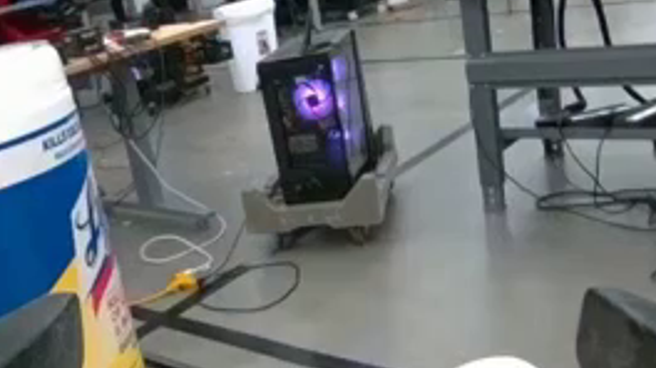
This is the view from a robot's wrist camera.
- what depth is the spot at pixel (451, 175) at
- Somewhere near 304.1 cm.
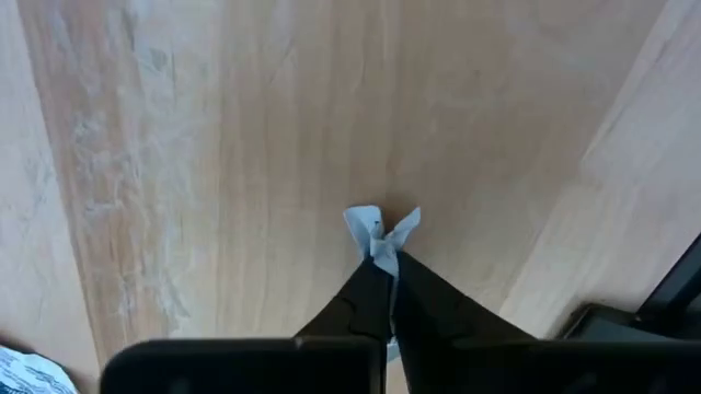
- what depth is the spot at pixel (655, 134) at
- Somewhere near 8.0 cm.
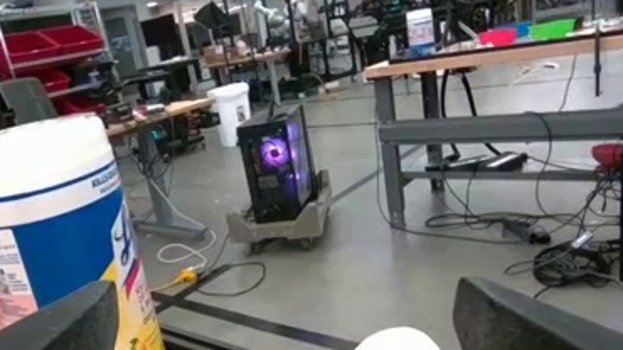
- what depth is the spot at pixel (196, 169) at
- Somewhere near 413.6 cm.
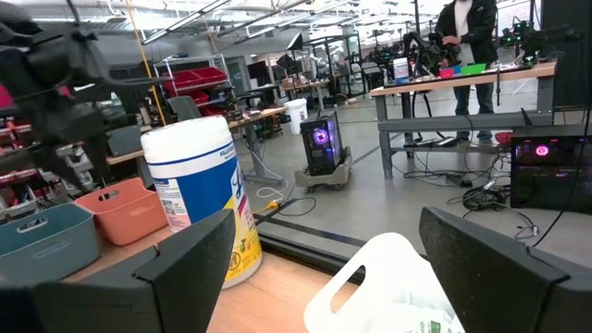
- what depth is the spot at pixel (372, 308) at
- Somewhere near 30.3 cm.
